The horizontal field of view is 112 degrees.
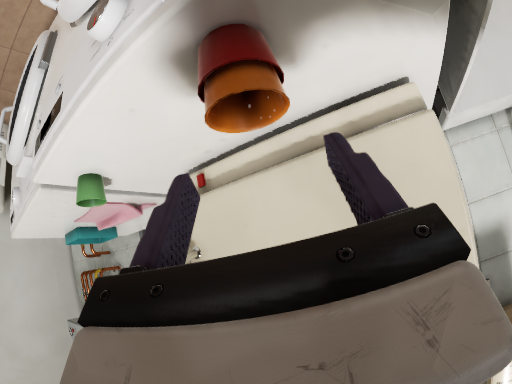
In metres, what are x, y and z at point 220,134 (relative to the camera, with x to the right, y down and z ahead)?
(-0.050, -0.081, 0.361)

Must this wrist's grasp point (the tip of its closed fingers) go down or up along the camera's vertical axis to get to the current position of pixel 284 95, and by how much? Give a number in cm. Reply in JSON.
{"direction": "up", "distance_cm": 5.1}

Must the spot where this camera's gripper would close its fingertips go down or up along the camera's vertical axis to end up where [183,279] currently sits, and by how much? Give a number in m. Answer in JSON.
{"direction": "down", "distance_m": 0.038}

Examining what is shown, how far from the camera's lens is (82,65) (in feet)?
0.736

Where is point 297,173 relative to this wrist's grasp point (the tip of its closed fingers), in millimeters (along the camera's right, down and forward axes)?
(51, -9, 174)

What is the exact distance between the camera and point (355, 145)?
0.948 feet

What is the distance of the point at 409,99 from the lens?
272mm

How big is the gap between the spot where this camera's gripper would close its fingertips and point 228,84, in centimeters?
5.8

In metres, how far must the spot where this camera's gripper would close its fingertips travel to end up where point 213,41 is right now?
0.103

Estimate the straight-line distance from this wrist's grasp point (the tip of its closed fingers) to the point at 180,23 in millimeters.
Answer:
123

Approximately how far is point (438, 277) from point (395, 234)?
1.6 cm

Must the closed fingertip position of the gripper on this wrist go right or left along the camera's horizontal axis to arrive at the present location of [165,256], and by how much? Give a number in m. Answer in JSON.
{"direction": "left", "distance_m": 0.039}

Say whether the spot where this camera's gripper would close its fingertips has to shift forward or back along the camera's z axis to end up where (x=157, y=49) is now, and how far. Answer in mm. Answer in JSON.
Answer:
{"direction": "forward", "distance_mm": 25}

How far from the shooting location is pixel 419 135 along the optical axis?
250 mm

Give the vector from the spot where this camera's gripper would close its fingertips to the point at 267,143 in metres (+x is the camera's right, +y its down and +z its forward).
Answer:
(0.015, -0.056, 0.222)

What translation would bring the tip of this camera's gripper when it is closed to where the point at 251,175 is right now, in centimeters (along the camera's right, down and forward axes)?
(-0.8, -0.9, 21.1)

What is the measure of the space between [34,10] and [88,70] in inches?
40.06

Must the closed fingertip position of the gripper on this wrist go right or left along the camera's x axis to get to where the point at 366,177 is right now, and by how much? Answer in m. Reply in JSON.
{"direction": "right", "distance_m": 0.043}

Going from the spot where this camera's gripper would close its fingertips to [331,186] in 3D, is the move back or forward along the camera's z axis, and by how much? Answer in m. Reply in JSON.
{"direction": "forward", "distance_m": 0.150}

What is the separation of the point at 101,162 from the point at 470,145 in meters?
0.782
